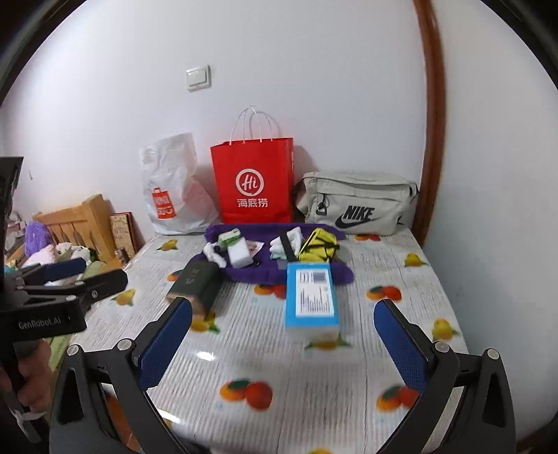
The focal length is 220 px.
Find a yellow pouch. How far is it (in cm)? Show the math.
Pixel: (319, 246)
Edge pixels: (304, 241), (335, 257)
Size in the image = sqrt((335 - 304)^2 + (257 - 241)^2) = 35 px
Actual size ≈ 8.5 cm
Depth = focal length * actual size / size in the image = 220 * 8.5 / 35 = 53.4 cm
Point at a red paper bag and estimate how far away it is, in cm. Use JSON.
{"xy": [255, 182], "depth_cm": 61.5}
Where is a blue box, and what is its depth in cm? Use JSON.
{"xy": [312, 300], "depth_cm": 36.3}
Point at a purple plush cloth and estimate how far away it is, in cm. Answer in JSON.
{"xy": [251, 272], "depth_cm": 47.0}
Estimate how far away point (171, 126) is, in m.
0.65
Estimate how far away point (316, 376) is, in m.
0.29
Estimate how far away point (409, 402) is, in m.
0.22
